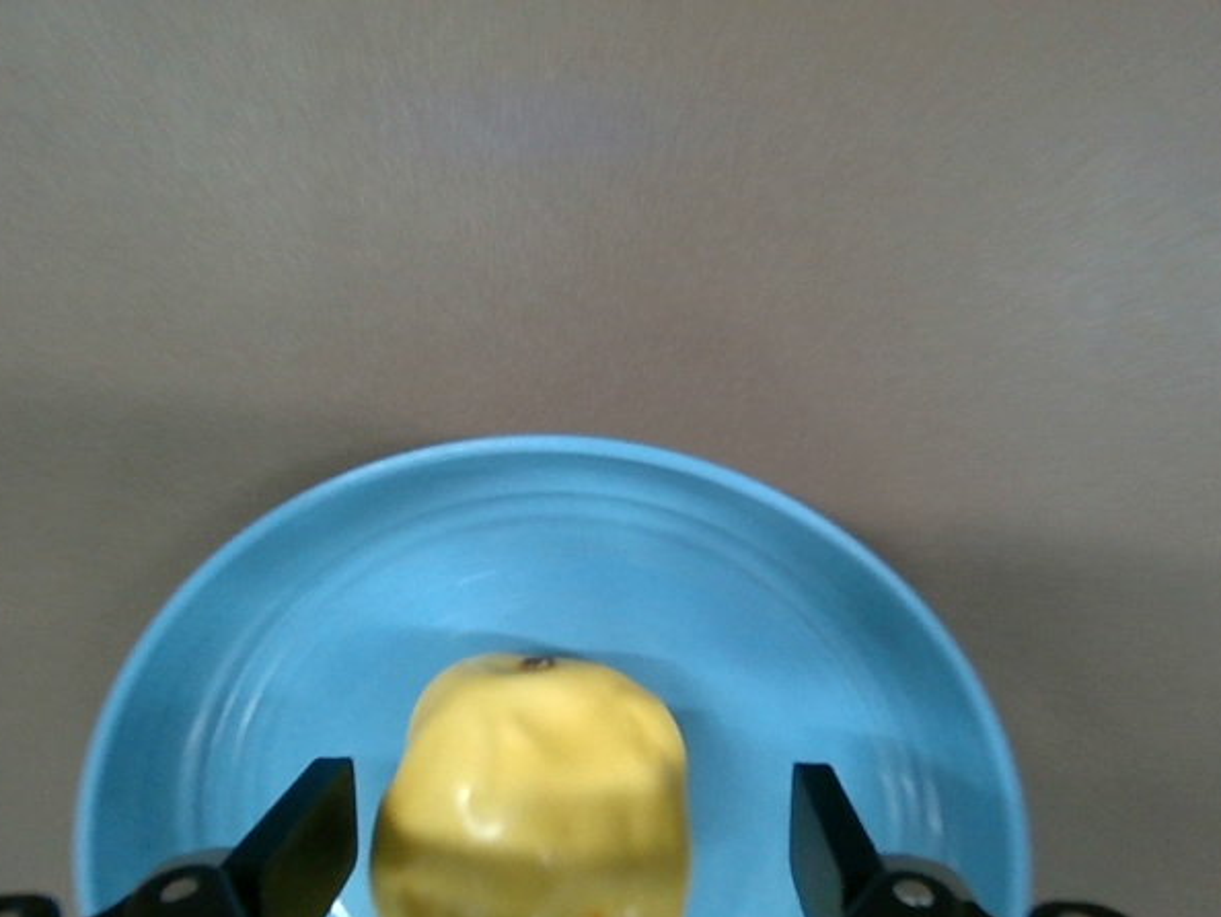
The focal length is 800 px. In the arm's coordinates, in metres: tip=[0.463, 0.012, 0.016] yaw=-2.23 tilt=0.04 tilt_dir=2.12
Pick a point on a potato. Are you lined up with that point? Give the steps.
Potato: at (535, 825)
Where the gripper would land: (579, 786)
Gap right in the image ≈ -0.006 m
Gap up in the image ≈ 0.007 m, after correcting for the viewing angle (in raw pixels, the point is below the landing spot)
Image right, in the arm's axes = (cos(yaw), sin(yaw)) = (cos(-2.23), sin(-2.23)) = (-0.612, -0.790)
Image up, in the arm's axes = (-sin(yaw), cos(yaw)) = (0.790, -0.612)
Move = gap right × image right + gap up × image up = -0.006 × (-0.612, -0.790) + 0.007 × (0.790, -0.612) = (0.009, 0.000) m
Target = tip + move = (0.463, 0.012) + (0.009, 0.000) = (0.472, 0.012) m
Length of the move = √(0.009² + 0.000²) = 0.009 m
Lined up (within 0.02 m)? 0.009 < 0.02, so yes
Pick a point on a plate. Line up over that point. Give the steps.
Plate: at (586, 547)
Where the gripper would land: (579, 786)
Gap right in the image ≈ 0.002 m
Gap up in the image ≈ 0.047 m
Image right, in the arm's axes = (cos(yaw), sin(yaw)) = (cos(-2.23), sin(-2.23)) = (-0.612, -0.790)
Image up, in the arm's axes = (-sin(yaw), cos(yaw)) = (0.790, -0.612)
Move = gap right × image right + gap up × image up = 0.002 × (-0.612, -0.790) + 0.047 × (0.790, -0.612) = (0.036, -0.030) m
Target = tip + move = (0.463, 0.012) + (0.036, -0.030) = (0.499, -0.018) m
Length of the move = √(0.036² + (-0.030)²) = 0.047 m
Lined up before the move (within 0.02 m)? 0.047 ≥ 0.02, so no
